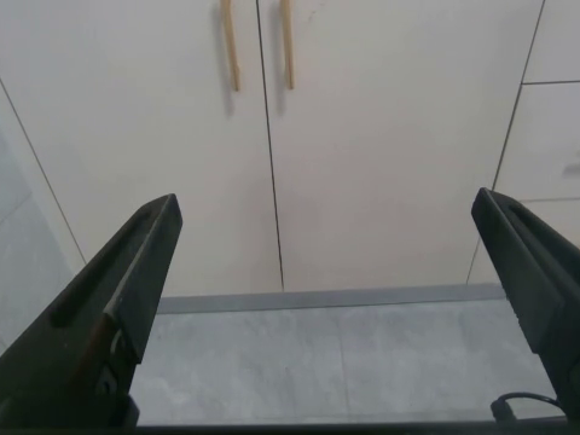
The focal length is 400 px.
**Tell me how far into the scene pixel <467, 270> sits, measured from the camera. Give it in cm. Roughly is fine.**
84 centimetres

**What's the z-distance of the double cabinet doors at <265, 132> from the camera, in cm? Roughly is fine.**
65 centimetres

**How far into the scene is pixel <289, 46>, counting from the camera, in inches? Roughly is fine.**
22 inches

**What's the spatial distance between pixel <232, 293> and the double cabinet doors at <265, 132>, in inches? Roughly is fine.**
15 inches

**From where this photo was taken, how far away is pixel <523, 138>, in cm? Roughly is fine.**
66 centimetres

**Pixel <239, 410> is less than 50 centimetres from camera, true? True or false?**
false

